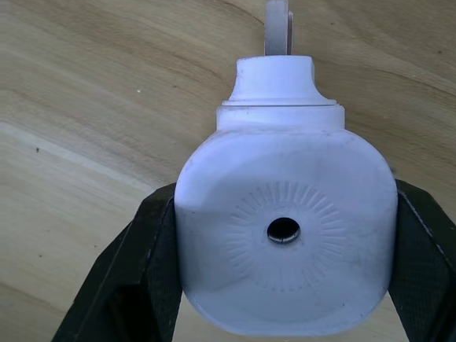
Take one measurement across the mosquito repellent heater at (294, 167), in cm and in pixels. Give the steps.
Physical size ≈ 5.2 cm
Edge pixels: (184, 167), (388, 167)
Size in the image = 388 - 184 = 204 px
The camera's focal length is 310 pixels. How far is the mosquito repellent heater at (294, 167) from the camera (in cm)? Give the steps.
Distance = focal length · physical size / size in the image = 310 · 5.2 / 204 = 7.9 cm
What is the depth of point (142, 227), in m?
0.072
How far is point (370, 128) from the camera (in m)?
0.113
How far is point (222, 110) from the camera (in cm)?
8.2
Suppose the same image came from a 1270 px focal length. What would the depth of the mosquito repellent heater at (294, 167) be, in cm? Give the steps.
Distance = focal length · physical size / size in the image = 1270 · 5.2 / 204 = 32.4 cm
